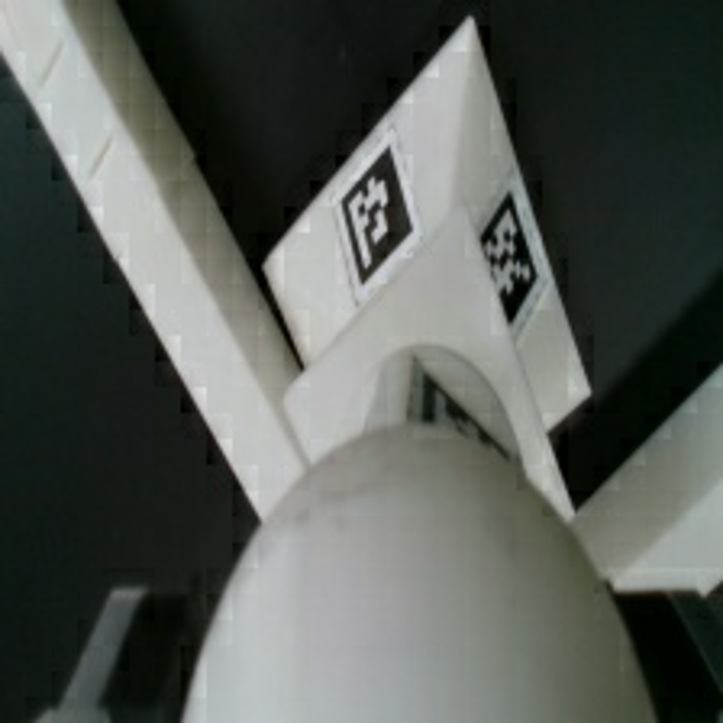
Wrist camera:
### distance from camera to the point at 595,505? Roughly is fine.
about 20 cm

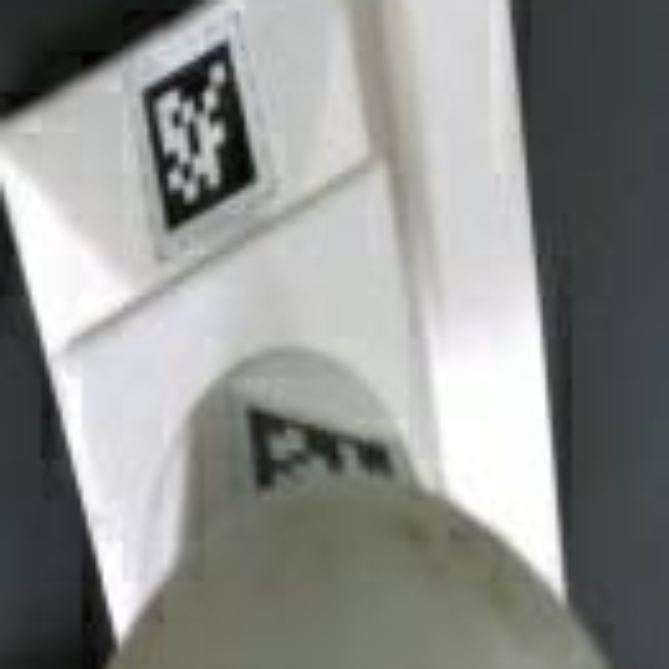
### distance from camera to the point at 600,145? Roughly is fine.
about 22 cm

